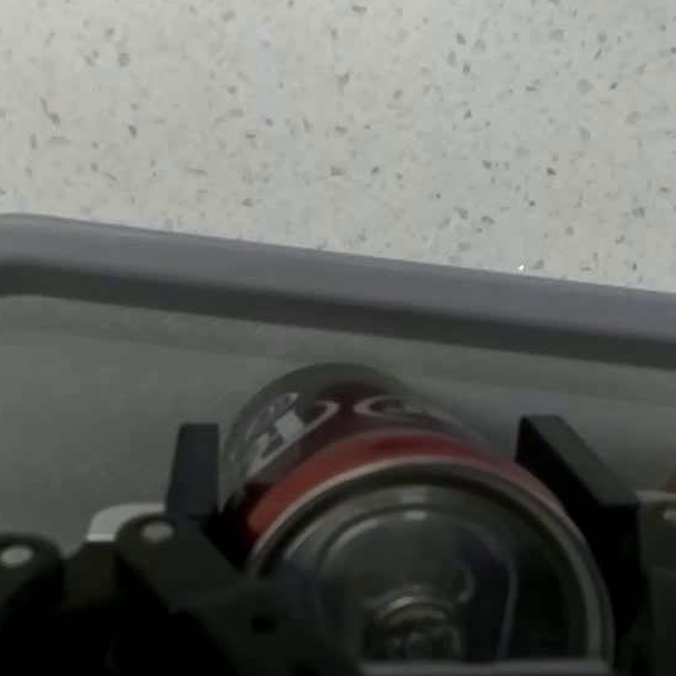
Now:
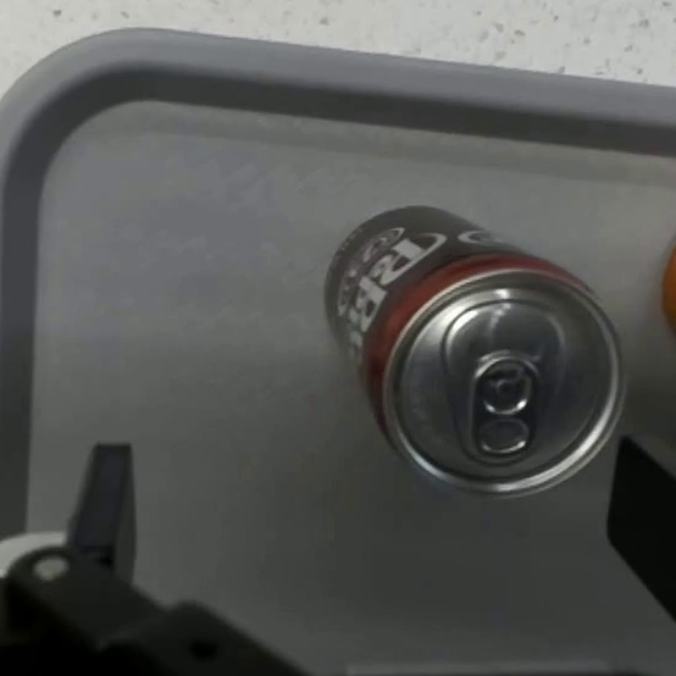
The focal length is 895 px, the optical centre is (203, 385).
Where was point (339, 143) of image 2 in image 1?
[267, 348]
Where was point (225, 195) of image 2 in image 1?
[124, 410]
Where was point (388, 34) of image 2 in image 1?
[327, 219]
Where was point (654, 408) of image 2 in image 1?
hidden
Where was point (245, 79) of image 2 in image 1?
[148, 273]
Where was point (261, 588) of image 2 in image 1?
out of view
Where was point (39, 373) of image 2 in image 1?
out of view
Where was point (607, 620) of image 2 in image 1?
out of view
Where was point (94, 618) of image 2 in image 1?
on the gripper
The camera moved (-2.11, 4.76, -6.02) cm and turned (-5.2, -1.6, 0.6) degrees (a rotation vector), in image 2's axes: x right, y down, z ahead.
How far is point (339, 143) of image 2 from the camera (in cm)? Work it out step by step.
In image 1: (267, 348)
Lens distortion: small
With the camera's turn undone = (267, 348) rotated by (5.2, 1.6, -0.6) degrees = (292, 265)
Disparity in y = 265 − 143 = 122 px
Pixels from centre = 265 − 385 = -120 px
Depth = (focal length × move down − pixels from centre × move ahead) ÷ disparity = (895 × 4.76 − (-120) × (-6.02)) ÷ 122 = (4260.2 − 722.4) ÷ 122 = 3537.8 ÷ 122 = 29.0 cm
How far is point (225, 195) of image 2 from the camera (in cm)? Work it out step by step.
In image 1: (124, 410)
Lens distortion: small
With the camera's turn undone = (124, 410) rotated by (5.2, 1.6, -0.6) degrees = (149, 329)
Disparity in y = 329 − 195 = 134 px
Pixels from centre = 329 − 385 = -56 px
Depth = (focal length × move down − pixels from centre × move ahead) ÷ disparity = (895 × 4.76 − (-56) × (-6.02)) ÷ 134 = (4260.2 − 337.12) ÷ 134 = 3923.08 ÷ 134 = 29.3 cm
